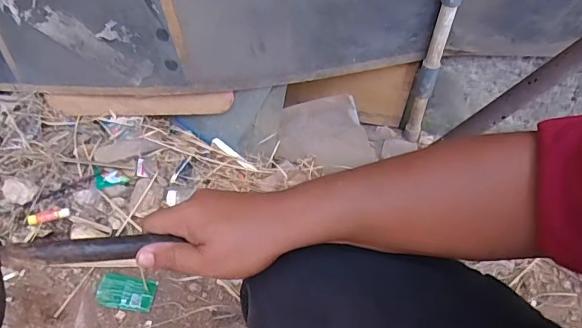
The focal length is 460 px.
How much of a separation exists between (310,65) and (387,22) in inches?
6.35

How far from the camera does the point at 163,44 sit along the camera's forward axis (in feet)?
2.81

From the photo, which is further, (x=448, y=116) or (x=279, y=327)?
(x=448, y=116)

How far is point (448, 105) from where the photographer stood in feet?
3.27

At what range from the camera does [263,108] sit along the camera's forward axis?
942mm

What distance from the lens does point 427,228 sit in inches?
14.52

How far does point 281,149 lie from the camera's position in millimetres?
999

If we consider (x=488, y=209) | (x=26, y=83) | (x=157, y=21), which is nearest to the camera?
(x=488, y=209)

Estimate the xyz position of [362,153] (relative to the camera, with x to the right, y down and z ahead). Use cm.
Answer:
(15.8, -2.4, 100.8)

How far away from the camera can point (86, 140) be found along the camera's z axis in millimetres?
966

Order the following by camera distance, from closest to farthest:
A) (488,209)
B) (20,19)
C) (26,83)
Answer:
(488,209) < (20,19) < (26,83)

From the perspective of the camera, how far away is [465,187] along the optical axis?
36.9cm

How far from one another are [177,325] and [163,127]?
1.402 ft

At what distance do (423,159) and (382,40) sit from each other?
1.726 feet

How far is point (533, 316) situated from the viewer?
45.4cm

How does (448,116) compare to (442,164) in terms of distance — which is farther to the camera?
(448,116)

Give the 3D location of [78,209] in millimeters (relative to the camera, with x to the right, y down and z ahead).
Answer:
(-427, 91, 917)

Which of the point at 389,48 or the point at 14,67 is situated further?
the point at 14,67

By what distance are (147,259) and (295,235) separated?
0.12m

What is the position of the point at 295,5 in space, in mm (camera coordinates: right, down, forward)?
(8, -273, 789)

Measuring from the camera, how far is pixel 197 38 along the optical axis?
2.751 feet

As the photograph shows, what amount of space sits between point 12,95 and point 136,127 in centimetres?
31.9

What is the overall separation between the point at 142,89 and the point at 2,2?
0.32 meters
